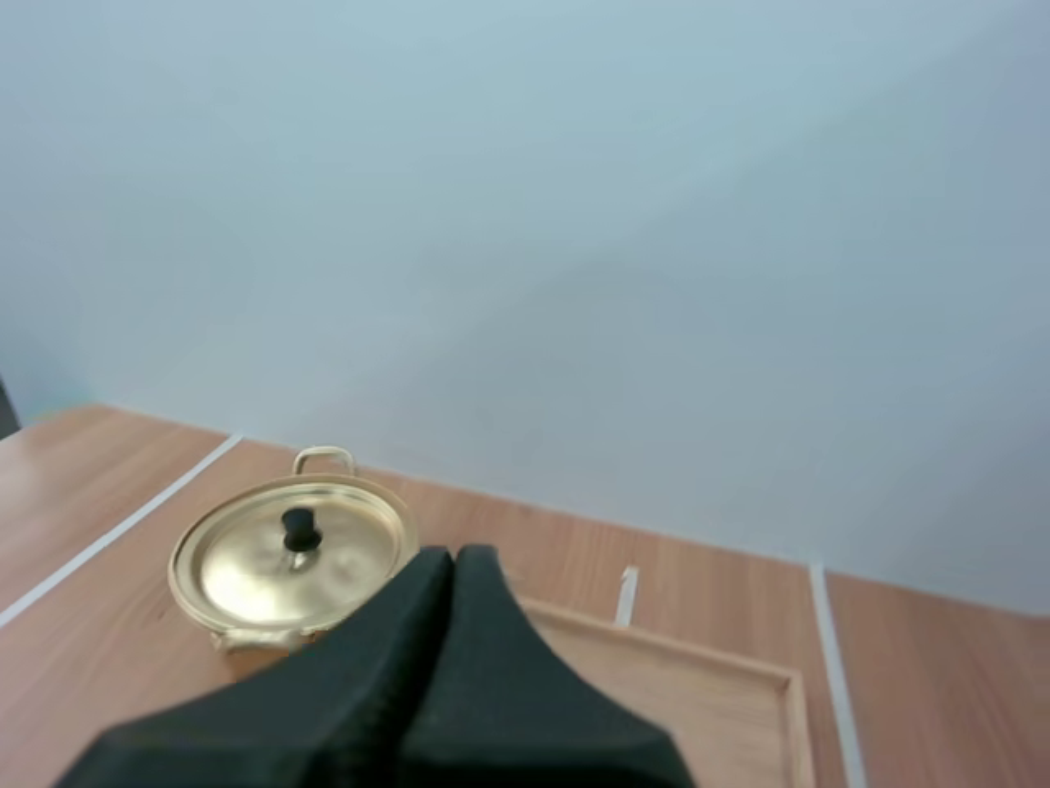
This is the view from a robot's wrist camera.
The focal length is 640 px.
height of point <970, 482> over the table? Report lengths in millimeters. 118
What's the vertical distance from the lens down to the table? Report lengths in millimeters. 396
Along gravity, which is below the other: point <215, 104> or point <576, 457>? point <576, 457>
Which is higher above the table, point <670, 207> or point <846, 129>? point <846, 129>
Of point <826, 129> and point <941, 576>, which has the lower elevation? point <941, 576>
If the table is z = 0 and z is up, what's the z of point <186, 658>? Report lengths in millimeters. 0
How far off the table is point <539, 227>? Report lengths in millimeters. 275
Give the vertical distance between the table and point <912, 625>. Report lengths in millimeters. 0
